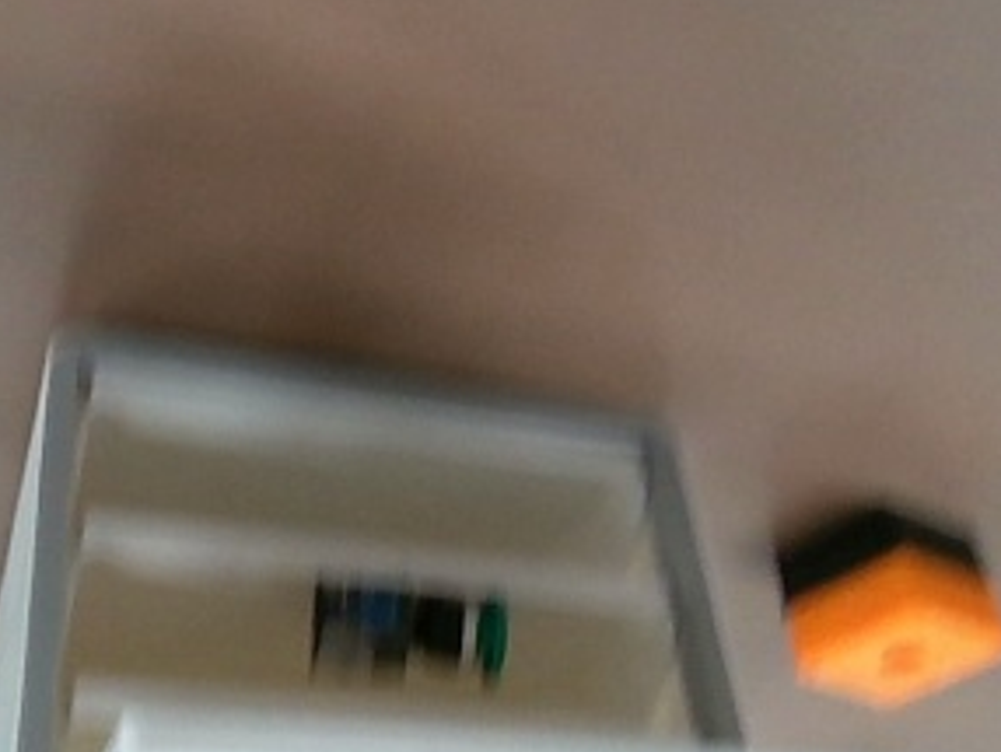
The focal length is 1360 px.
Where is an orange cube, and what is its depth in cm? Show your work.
Location: (894, 603)
Endpoints: (793, 644), (981, 566)
Size in pixels = √((981 − 793)² + (644 − 566)²) = 204 px
Real size ≈ 10.2 cm
Depth = focal length × real size ÷ size in pixels = 1360 × 10.2 ÷ 204 = 68.0 cm
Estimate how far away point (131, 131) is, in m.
0.479
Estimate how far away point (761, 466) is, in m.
0.649
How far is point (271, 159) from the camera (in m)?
0.490
